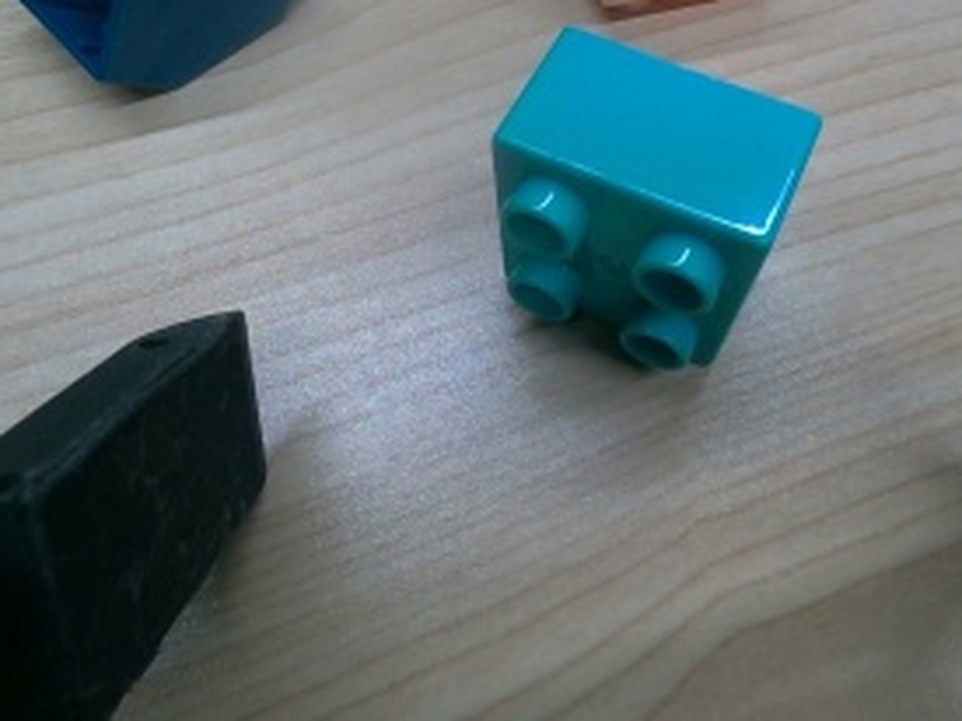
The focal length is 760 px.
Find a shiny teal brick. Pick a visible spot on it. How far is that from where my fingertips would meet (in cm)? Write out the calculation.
Where the fingertips would meet: pixel (607, 352), depth ≈ 11.4 cm
Shiny teal brick: pixel (652, 155), depth ≈ 8.1 cm
Forward = object depth − fingertip depth = 8.1 − 11.4 = -3.3 cm
Right of the fingertips ≈ 0.2 cm
Down from the fingertips ≈ -2.3 cm
Distance = √(forward² + right² + down²) = √((-3.3)² + 0.2² + (-2.3)²) = 4.0 cm
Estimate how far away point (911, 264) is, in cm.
11.2
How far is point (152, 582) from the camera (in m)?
0.067
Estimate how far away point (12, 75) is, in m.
0.128
